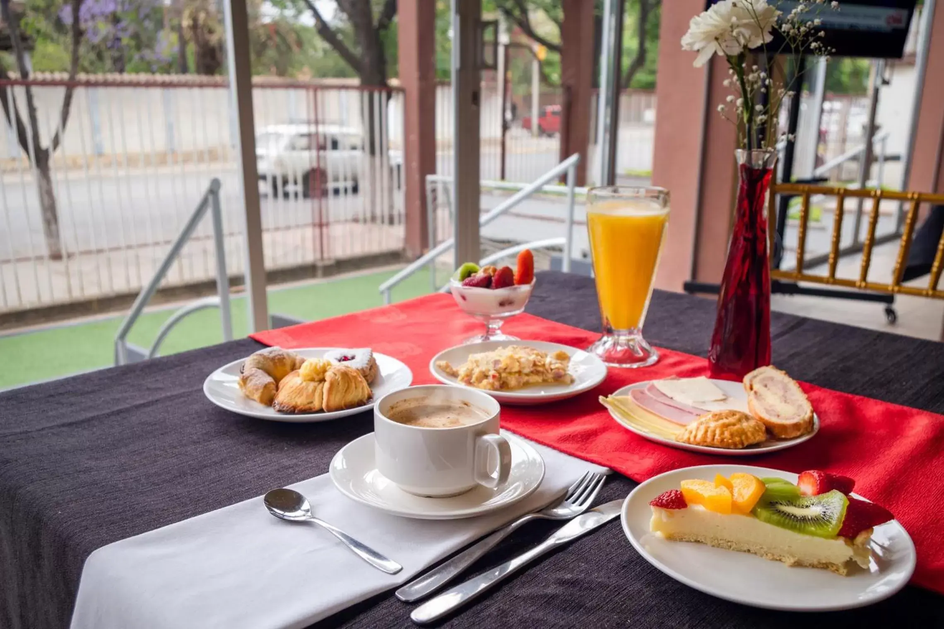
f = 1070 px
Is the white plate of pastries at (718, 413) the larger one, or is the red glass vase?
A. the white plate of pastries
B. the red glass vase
B. the red glass vase

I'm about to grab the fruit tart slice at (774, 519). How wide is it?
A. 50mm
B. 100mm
A. 50mm

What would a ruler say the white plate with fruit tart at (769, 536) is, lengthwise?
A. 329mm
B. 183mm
B. 183mm

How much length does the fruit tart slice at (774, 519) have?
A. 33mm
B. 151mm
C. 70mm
B. 151mm

